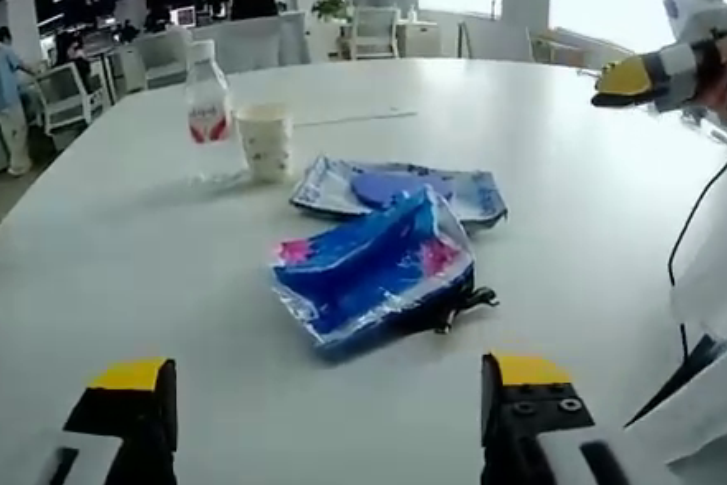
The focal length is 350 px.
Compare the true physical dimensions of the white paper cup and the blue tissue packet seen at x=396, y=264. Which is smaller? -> the white paper cup
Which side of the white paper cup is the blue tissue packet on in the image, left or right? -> right
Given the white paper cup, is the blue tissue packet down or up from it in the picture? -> down
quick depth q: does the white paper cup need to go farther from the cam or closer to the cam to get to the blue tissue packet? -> closer
